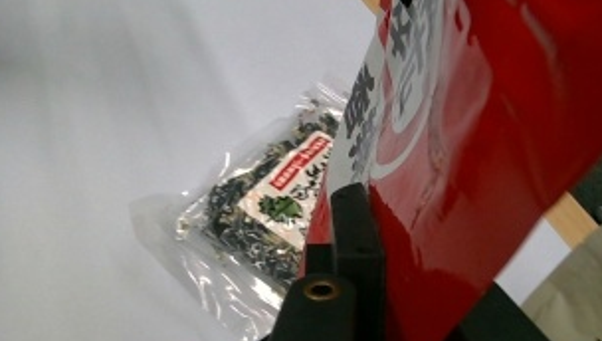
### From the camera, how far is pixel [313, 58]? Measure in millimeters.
510 millimeters

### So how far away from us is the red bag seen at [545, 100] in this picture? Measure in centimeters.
4.5 centimeters

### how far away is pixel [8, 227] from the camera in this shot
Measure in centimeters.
33.2 centimeters

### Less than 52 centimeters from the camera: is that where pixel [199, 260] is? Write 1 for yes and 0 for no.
1

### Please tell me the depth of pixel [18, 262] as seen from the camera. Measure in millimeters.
315 millimeters

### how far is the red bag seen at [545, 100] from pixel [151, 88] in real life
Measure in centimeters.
44.0 centimeters

